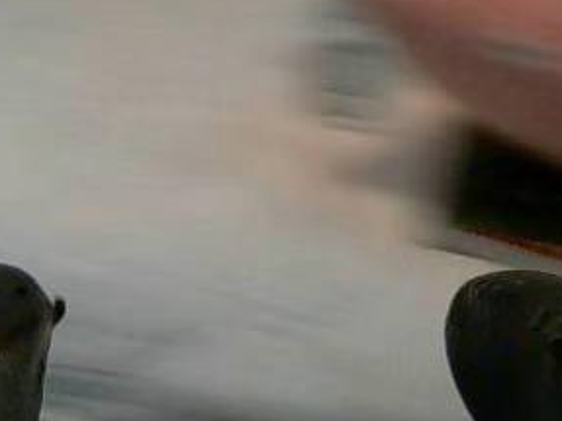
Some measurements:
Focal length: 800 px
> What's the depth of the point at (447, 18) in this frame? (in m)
Around 0.365 m.
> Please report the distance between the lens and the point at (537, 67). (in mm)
356 mm.
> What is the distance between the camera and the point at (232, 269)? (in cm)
Somewhere near 39.5 cm.
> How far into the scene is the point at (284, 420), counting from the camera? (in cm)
Depth: 36.0 cm.
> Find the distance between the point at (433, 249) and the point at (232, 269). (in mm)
100 mm or so.
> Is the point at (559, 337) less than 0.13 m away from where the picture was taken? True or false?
true
